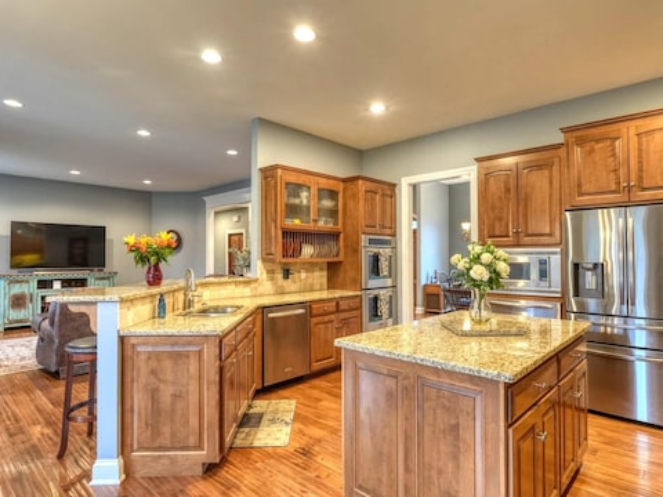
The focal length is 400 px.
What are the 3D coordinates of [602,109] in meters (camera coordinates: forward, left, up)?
(3.79, -2.60, 1.33)

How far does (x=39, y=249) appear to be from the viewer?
7.74 meters

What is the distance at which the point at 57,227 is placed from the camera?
7.97 metres

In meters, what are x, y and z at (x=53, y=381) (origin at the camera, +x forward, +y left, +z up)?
(4.40, 3.07, -1.47)

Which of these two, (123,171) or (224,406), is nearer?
(224,406)

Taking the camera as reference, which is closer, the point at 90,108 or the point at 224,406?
the point at 224,406

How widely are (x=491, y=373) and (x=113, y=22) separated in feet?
9.96

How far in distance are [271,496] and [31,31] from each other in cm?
339

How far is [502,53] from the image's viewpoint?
3057 millimetres

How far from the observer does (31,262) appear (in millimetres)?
7643

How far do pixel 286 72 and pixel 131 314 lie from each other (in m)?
2.25

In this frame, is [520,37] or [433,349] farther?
[520,37]

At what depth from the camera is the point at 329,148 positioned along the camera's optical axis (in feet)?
17.6

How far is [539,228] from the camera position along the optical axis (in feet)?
12.3

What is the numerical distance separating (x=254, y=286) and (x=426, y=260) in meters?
6.34

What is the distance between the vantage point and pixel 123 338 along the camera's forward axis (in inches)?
98.1

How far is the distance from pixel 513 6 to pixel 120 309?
10.2 feet

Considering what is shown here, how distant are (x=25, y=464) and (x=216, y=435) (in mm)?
1351

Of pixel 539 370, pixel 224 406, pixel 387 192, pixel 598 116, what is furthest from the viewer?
pixel 387 192

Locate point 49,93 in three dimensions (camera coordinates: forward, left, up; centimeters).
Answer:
(377, 266, 147)

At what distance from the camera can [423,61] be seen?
319 cm

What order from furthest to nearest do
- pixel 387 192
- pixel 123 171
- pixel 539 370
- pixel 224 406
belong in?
pixel 123 171 → pixel 387 192 → pixel 224 406 → pixel 539 370

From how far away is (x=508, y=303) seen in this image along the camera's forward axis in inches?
151
